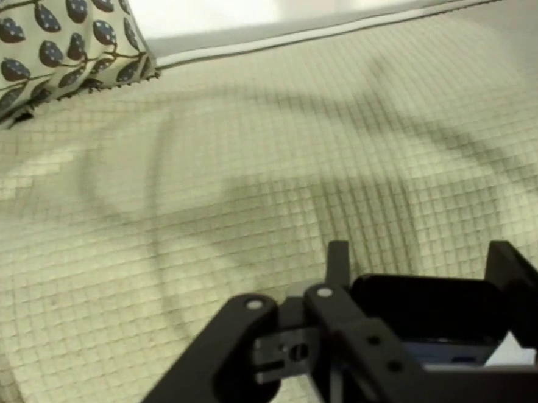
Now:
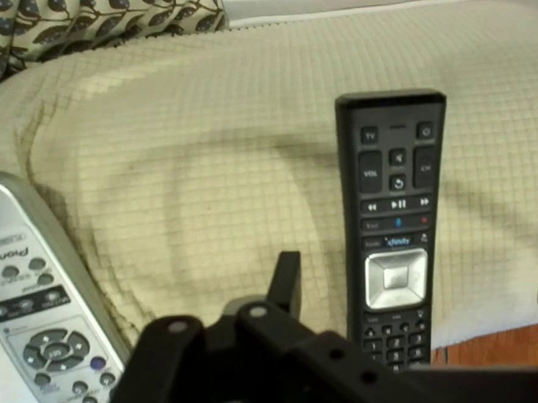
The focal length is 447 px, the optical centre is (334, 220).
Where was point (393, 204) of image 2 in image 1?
hidden
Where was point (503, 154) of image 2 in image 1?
[469, 231]
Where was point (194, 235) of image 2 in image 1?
[137, 370]
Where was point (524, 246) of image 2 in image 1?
hidden
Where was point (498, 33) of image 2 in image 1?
[457, 71]
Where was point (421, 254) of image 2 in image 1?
hidden
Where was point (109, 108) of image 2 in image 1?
[18, 223]
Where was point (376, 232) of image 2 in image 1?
hidden
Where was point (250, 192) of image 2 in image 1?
[195, 314]
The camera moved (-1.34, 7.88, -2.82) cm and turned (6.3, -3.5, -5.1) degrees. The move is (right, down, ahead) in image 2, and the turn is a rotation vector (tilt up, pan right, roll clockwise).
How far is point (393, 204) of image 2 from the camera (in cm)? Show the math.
Match in image 1: hidden, so can't triangulate
Depth ≈ 21.8 cm
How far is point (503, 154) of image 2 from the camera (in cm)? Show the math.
Match in image 1: (469, 231)
Lens distortion: small
With the camera's turn undone = (469, 231) rotated by (-6.3, 3.5, 5.1) degrees = (497, 295)
Disparity in y = 295 − 154 = 141 px
Pixels from centre = 295 − 220 = 75 px
Depth = (focal length × move down − pixels from centre × move ahead) ÷ disparity = (447 × 7.88 − 75 × (-2.82)) ÷ 141 = (3522.36 − (-211.5)) ÷ 141 = 3733.86 ÷ 141 = 26.5 cm
